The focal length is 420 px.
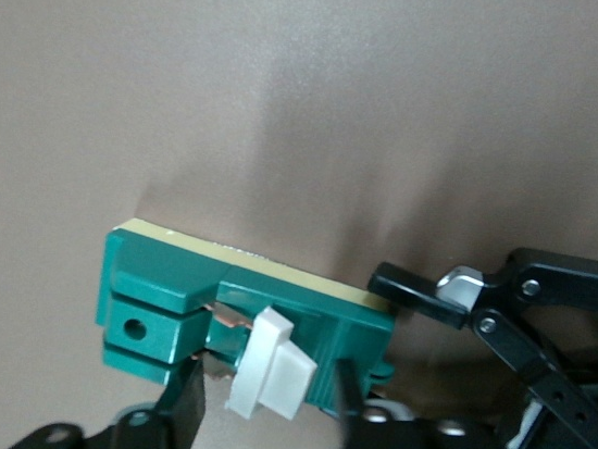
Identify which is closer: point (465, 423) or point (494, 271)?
point (465, 423)

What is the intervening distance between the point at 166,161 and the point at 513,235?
0.476ft

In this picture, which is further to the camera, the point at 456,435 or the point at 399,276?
the point at 399,276

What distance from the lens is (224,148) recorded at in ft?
0.568

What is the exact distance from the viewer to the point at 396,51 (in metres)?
0.156

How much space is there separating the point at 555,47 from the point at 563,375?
4.44 inches

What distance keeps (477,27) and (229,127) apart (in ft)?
0.324

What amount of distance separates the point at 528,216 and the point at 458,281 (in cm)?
4.5

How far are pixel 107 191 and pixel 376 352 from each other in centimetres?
13.3

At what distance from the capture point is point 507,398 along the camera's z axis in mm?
186

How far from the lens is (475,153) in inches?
6.37

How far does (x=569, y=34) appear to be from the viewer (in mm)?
148

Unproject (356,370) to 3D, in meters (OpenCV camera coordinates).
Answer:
(0.020, 0.051, 0.147)

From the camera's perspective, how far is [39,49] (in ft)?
0.564

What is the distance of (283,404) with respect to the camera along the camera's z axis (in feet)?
0.474

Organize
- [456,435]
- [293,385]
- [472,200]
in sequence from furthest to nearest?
[472,200], [293,385], [456,435]

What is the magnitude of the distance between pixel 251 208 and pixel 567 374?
0.129 metres

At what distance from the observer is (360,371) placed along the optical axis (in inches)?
6.26

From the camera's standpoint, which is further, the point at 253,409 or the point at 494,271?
the point at 494,271

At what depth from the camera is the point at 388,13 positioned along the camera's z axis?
0.153 metres

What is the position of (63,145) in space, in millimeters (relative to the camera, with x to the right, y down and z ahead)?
(-102, -35, 181)

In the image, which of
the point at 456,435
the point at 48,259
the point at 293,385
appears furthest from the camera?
the point at 48,259

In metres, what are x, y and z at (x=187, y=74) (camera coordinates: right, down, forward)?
(-0.044, -0.060, 0.167)
